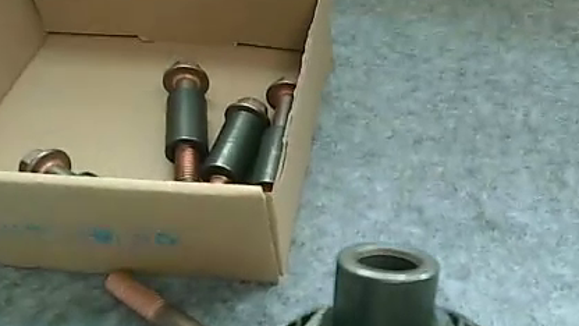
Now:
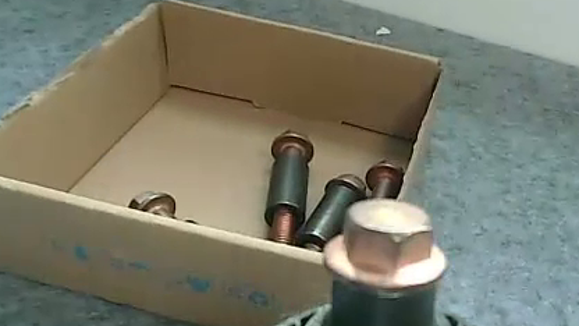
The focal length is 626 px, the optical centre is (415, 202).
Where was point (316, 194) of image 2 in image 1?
[216, 123]
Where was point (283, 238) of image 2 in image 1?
[188, 175]
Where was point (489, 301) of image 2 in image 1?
[406, 201]
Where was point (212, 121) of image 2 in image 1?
[98, 64]
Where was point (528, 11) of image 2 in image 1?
out of view
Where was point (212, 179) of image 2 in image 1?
[107, 125]
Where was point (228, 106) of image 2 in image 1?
[113, 45]
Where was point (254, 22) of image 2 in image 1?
out of view
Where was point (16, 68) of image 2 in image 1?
out of view
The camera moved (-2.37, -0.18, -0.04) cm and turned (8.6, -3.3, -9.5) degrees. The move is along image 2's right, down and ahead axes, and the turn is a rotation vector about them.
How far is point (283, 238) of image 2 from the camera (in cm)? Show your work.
In image 1: (188, 175)
Lens distortion: small
With the camera's turn undone = (188, 175) rotated by (-8.6, 3.3, 9.5) degrees = (227, 235)
Shift in x = 227 - 283 = -56 px
Pixels from centre = 227 - 415 = -188 px
Depth = (focal length × move right - pixels from centre × move ahead) / shift = (626 × (-2.37) - (-188) × (-0.04)) / (-56) = (-1483.62 - 7.52) / (-56) = -1491.14 / (-56) = 26.6 cm
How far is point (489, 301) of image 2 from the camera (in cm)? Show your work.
In image 1: (406, 201)
Lens distortion: small
With the camera's turn undone = (406, 201) rotated by (-8.6, 3.3, 9.5) degrees = (435, 297)
Shift in x = 435 - 489 = -54 px
Pixels from centre = 435 - 415 = 20 px
Depth = (focal length × move right - pixels from centre × move ahead) / shift = (626 × (-2.37) - 20 × (-0.04)) / (-54) = (-1483.62 - (-0.8)) / (-54) = -1482.82 / (-54) = 27.5 cm
